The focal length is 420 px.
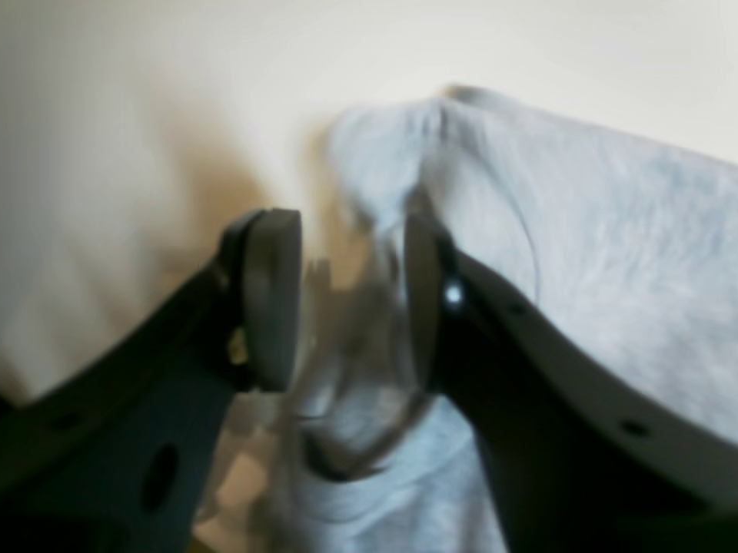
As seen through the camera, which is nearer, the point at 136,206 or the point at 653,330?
the point at 653,330

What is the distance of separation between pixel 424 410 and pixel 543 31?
0.560ft

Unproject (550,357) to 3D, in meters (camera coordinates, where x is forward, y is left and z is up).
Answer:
(0.070, -0.029, -0.013)

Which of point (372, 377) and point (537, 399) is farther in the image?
point (372, 377)

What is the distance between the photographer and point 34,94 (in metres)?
0.292

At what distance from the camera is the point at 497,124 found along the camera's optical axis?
0.595 feet

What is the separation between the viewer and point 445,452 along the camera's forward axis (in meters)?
0.194

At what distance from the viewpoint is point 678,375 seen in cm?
16.4

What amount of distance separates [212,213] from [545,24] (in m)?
0.188

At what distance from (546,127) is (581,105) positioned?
0.050ft

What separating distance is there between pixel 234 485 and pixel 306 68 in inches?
9.24

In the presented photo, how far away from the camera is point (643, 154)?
0.166 m

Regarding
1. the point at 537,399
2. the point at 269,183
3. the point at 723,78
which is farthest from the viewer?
the point at 269,183

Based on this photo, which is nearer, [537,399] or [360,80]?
[537,399]

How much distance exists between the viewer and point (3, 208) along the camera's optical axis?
1.017 feet

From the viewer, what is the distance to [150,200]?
0.257m

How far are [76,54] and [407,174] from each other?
0.253 m

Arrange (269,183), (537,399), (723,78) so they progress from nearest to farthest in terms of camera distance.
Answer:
(537,399), (723,78), (269,183)

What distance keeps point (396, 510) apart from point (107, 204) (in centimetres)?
25.5

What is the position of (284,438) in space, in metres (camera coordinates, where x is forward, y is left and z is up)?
(0.222, 0.045, -0.086)

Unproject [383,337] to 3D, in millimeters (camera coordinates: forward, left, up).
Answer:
(201, -7, -29)

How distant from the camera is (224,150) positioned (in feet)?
0.774

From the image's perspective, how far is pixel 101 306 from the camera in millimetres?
275
